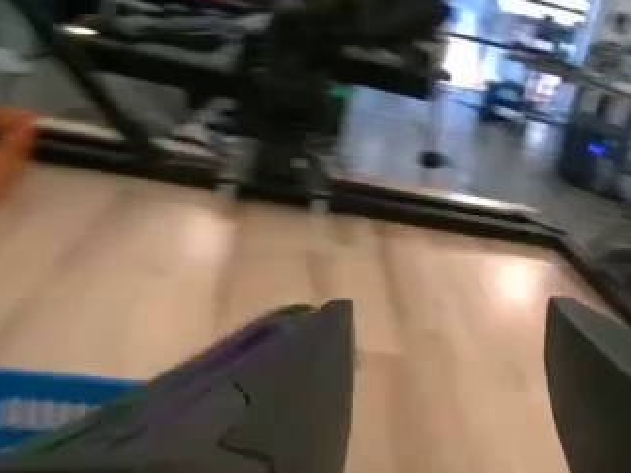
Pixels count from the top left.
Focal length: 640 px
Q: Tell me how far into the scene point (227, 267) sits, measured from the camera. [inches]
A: 22.5 in or so.
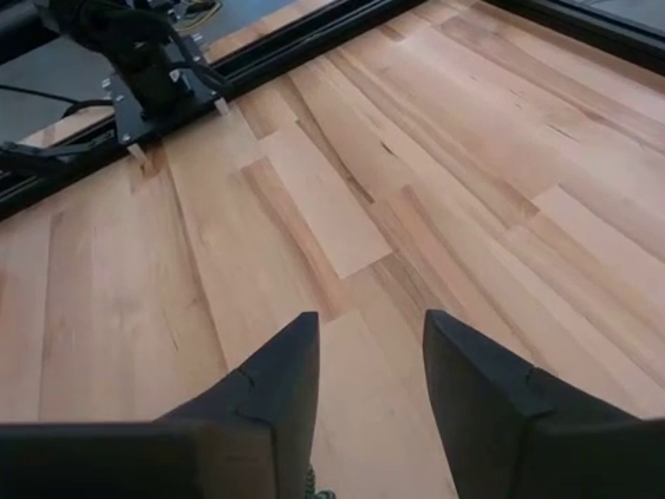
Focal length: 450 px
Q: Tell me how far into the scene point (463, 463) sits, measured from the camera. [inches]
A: 3.2 in or so.
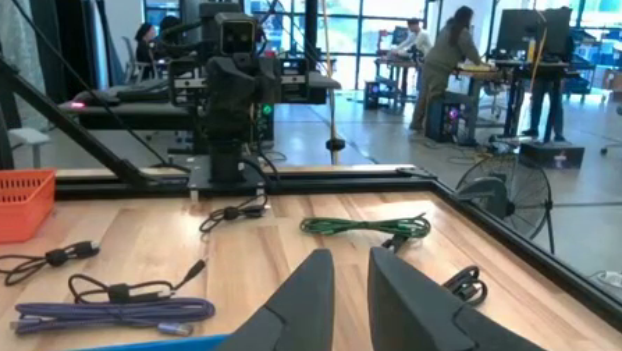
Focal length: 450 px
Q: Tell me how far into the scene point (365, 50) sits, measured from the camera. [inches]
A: 224.0 in or so.
